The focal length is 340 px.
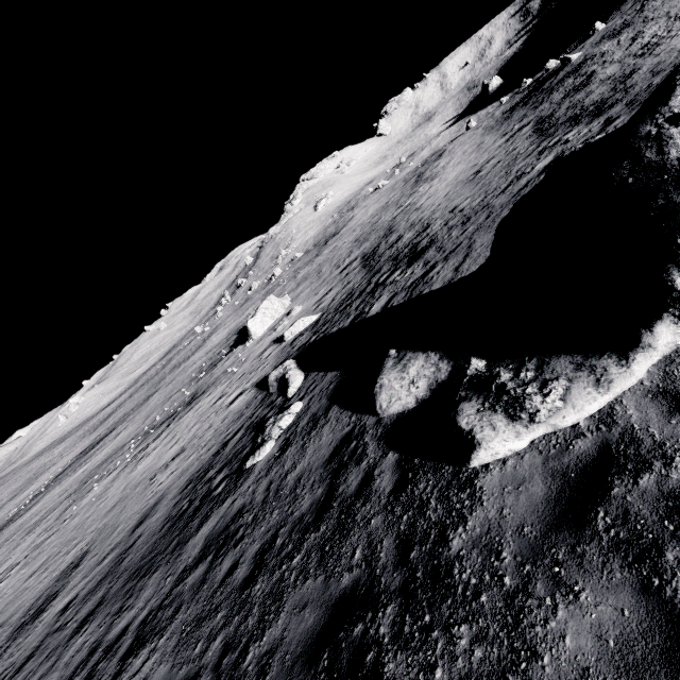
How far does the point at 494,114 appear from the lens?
4906cm

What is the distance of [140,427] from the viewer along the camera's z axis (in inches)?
1305

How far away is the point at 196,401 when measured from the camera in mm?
27516

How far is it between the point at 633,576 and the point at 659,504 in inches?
31.7

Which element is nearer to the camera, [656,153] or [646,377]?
[646,377]

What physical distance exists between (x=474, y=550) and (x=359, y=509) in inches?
103

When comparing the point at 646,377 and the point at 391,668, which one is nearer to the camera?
the point at 391,668

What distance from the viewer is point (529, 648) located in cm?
336

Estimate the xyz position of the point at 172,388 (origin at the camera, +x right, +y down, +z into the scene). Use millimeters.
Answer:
(-19980, 5772, 40594)

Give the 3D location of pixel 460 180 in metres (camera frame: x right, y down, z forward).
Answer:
(10.85, -14.39, 30.59)

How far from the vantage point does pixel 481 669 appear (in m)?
3.49

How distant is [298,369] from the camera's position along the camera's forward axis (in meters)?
16.8

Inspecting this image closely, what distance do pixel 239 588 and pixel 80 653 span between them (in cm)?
679

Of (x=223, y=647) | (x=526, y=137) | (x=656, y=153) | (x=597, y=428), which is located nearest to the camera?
(x=597, y=428)

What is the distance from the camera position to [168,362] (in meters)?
68.9

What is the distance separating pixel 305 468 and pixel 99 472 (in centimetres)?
2815

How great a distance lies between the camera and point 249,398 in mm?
19484

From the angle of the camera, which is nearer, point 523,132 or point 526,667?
point 526,667

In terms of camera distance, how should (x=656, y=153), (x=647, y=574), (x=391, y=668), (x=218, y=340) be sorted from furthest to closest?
(x=218, y=340) > (x=656, y=153) > (x=391, y=668) > (x=647, y=574)

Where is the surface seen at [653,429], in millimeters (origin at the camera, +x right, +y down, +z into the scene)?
(3788, 1083, 4102)

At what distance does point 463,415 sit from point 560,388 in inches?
63.4

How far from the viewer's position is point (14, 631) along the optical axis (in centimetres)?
1446

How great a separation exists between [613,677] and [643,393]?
10.6ft
